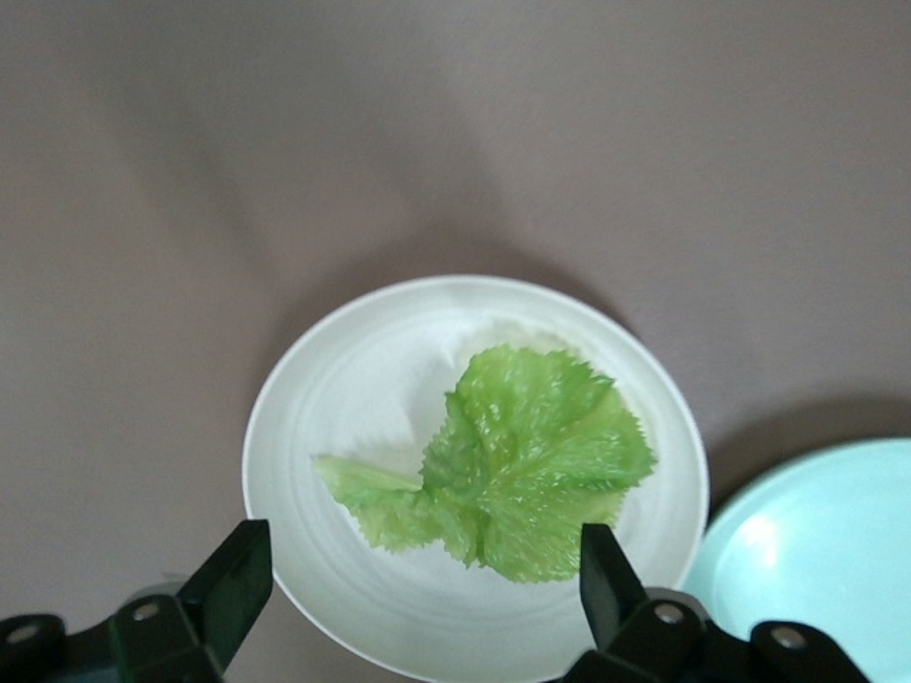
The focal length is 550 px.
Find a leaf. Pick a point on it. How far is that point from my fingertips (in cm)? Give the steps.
Where the fingertips would meet: pixel (425, 556), depth ≈ 16.4 cm
Leaf: pixel (504, 463), depth ≈ 27.4 cm
Ahead = object depth − fingertip depth = 27.4 − 16.4 = 11.0 cm
Right of the fingertips ≈ 3.2 cm
Down from the fingertips ≈ -0.5 cm
Distance = √(ahead² + right² + down²) = √(11.0² + 3.2² + (-0.5)²) = 11.5 cm
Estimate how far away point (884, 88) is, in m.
0.231
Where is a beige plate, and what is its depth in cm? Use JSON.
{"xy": [320, 413], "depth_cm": 28.2}
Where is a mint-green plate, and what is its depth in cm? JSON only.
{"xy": [826, 541], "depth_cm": 27.9}
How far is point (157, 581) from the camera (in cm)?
33.5
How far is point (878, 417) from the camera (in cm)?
26.9
